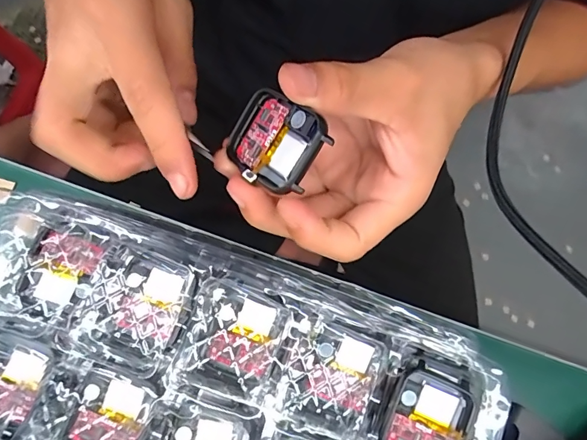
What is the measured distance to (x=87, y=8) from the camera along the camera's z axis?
17.1cm

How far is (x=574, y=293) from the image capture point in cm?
100.8

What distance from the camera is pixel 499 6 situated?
0.352 m

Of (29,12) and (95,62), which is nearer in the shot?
(95,62)

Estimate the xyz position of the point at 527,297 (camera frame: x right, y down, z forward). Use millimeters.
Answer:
(546, 181, 1013)

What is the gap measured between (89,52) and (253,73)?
0.738 feet

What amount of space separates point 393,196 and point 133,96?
0.121 metres

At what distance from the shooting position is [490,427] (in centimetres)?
20.3

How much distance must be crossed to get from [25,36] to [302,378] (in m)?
1.293

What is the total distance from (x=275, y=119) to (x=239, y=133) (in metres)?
0.019

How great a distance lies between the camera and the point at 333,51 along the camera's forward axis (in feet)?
1.297

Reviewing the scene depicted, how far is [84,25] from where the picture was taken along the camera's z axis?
0.174 meters

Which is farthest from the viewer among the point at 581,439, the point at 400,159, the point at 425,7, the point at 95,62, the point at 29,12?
the point at 29,12

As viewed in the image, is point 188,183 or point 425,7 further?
point 425,7

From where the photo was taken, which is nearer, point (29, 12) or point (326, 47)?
point (326, 47)

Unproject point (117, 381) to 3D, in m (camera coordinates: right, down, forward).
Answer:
(-0.085, 0.079, 0.201)

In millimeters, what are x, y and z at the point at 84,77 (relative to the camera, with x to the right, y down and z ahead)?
(-90, -61, 176)

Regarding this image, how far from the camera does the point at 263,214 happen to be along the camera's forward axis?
0.188 metres

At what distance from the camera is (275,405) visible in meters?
0.205

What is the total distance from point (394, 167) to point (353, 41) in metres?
0.238

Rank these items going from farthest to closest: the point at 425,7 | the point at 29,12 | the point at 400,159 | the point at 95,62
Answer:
the point at 29,12 → the point at 425,7 → the point at 400,159 → the point at 95,62

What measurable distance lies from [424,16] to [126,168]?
31.0 cm

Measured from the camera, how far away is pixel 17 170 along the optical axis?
0.269 metres
